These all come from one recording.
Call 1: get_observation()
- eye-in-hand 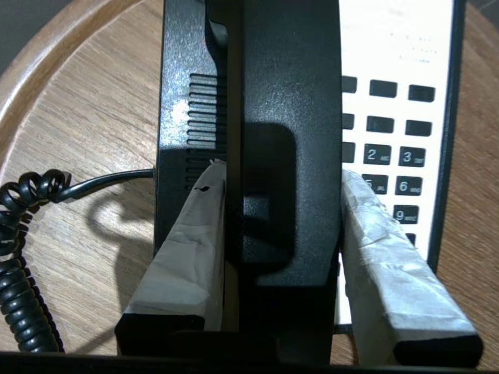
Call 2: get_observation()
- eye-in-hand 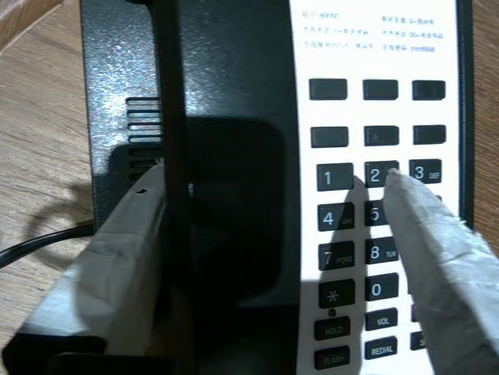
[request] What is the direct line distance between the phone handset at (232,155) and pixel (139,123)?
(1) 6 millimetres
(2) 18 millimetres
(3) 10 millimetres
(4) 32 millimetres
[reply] 4
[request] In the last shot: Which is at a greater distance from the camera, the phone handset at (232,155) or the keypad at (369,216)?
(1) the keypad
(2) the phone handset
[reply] 1
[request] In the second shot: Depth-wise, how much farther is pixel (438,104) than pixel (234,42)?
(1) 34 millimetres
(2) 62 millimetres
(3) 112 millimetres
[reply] 1
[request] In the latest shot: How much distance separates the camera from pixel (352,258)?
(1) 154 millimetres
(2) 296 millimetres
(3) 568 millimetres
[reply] 1
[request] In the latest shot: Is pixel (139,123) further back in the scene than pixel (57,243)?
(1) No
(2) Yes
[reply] 1
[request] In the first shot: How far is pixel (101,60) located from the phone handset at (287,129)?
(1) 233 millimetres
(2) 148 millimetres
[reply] 2
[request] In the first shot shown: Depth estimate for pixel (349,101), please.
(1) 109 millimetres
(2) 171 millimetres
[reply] 2
